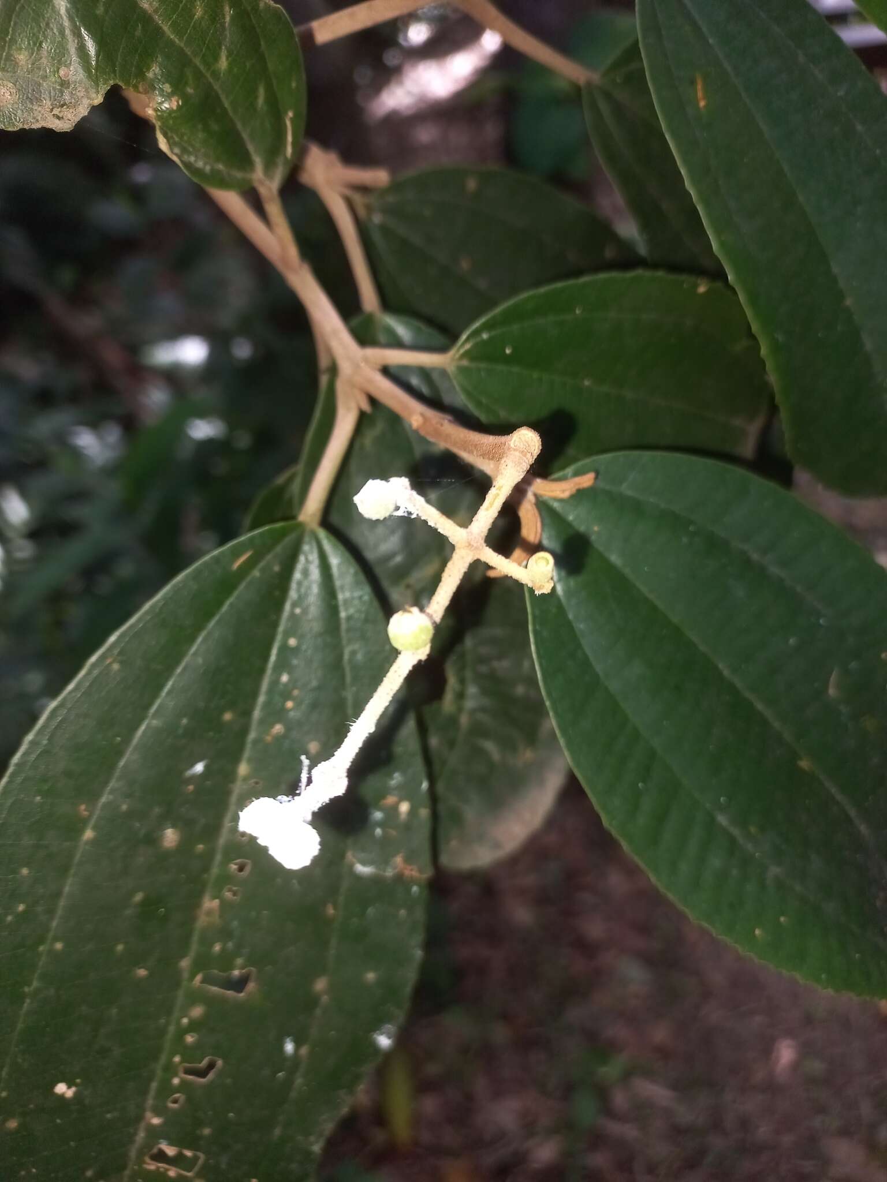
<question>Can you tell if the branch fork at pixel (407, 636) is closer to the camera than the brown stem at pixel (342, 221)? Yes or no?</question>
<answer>Yes</answer>
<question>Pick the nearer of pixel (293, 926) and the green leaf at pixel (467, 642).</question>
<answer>I'd say pixel (293, 926).</answer>
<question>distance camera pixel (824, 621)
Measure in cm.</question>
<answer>I'd say 15.1 centimetres.</answer>
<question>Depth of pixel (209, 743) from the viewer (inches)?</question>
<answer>The depth is 6.4 inches.</answer>
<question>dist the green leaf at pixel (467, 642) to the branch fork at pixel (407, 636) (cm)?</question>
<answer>About 7.3 centimetres, straight-line.</answer>
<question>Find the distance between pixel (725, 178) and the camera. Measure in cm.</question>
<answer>About 14.7 centimetres from the camera.</answer>
